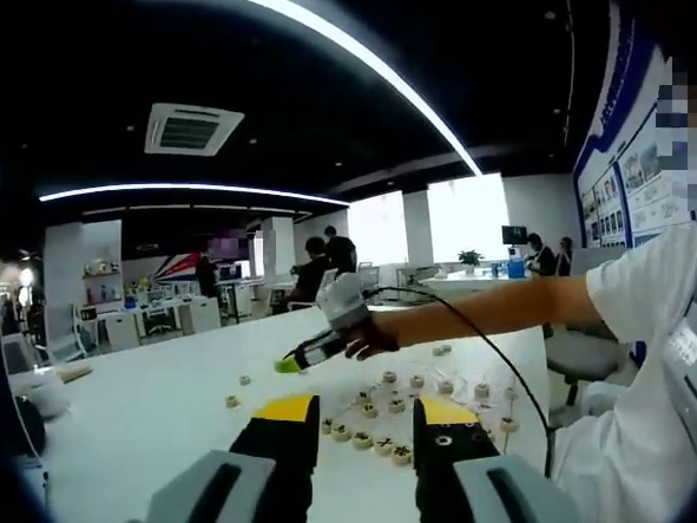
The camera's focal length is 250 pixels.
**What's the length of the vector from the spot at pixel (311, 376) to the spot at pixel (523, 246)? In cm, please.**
466.5 centimetres

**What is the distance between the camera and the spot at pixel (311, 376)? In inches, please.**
The camera is 19.3 inches from the spot at pixel (311, 376).

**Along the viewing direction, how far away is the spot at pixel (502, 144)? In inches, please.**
Its depth is about 124.2 inches.

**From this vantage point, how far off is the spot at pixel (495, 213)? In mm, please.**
I'd estimate 4080 millimetres.

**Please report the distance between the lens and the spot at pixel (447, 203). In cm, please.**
About 468.4 centimetres from the camera.

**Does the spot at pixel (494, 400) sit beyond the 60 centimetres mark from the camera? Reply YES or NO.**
NO

